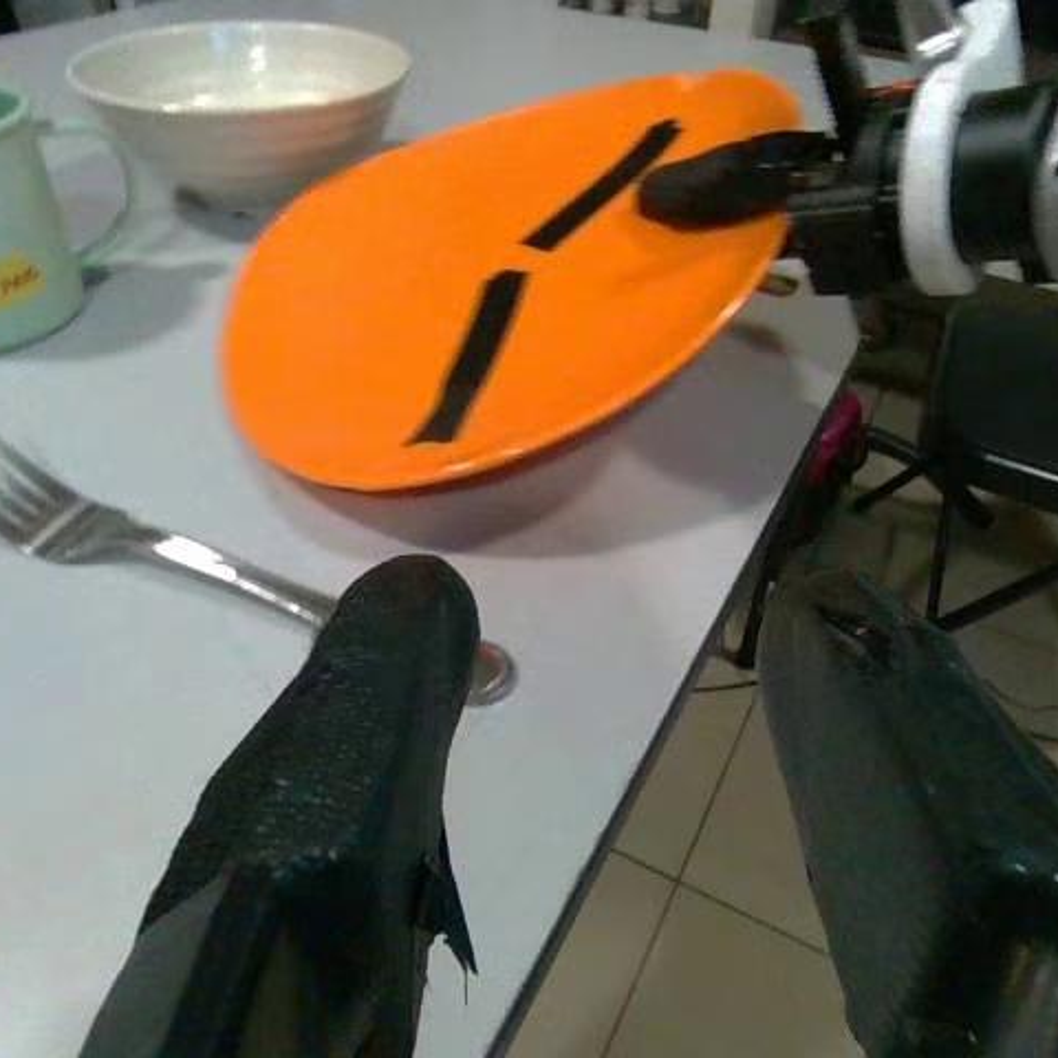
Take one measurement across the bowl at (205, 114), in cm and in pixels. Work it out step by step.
Real span: about 12.6 cm
Edges: (100, 114), (389, 114)
Apparent span = 389 - 100 = 289 px
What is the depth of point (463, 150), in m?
0.384
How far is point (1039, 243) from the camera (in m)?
0.242
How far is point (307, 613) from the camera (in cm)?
24.6
